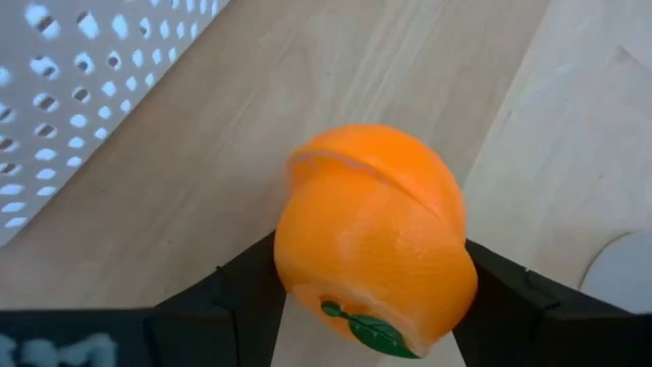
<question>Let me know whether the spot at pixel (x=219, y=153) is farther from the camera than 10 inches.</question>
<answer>no</answer>
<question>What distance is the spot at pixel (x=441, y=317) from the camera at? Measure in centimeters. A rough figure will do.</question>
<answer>7 centimeters</answer>
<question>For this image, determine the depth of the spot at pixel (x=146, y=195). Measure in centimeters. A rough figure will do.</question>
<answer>12 centimeters</answer>
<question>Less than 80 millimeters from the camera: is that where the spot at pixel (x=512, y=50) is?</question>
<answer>no</answer>
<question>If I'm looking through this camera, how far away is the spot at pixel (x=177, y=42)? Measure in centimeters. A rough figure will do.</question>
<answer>12 centimeters</answer>
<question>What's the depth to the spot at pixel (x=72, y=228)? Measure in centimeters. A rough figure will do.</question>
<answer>11 centimeters</answer>
